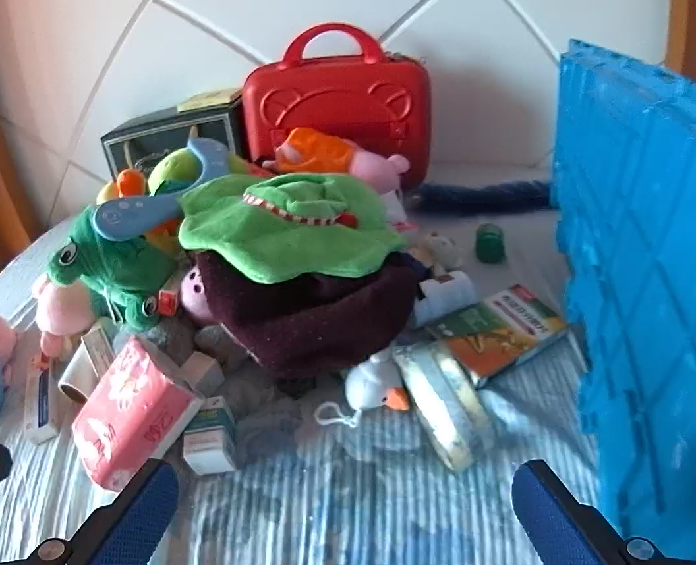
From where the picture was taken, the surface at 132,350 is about 28.3 cm away.
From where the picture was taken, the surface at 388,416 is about 30.9 cm away.
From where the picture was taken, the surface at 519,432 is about 28.2 cm away.
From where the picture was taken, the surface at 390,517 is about 24.1 cm away.
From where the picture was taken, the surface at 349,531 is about 23.6 cm away.
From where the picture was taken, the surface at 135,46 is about 54.2 cm away.
